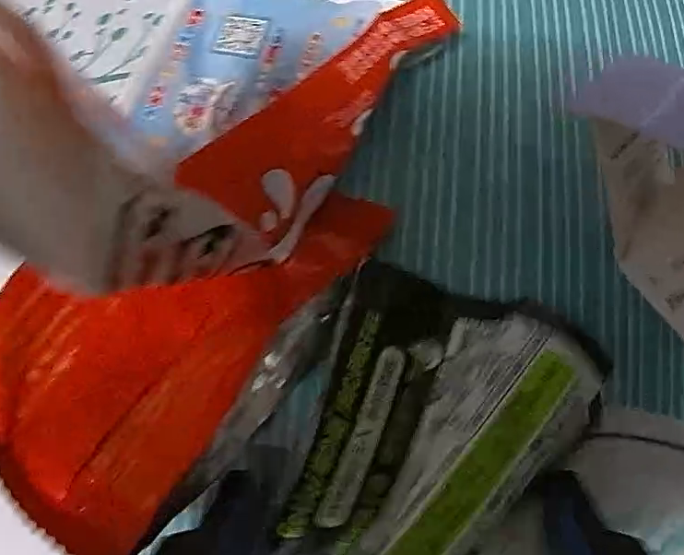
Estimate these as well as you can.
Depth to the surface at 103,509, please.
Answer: 3.9 in
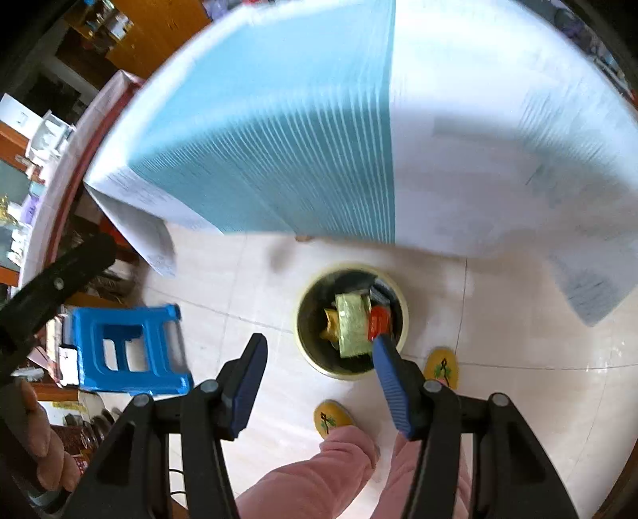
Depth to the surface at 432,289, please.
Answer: 26.1 in
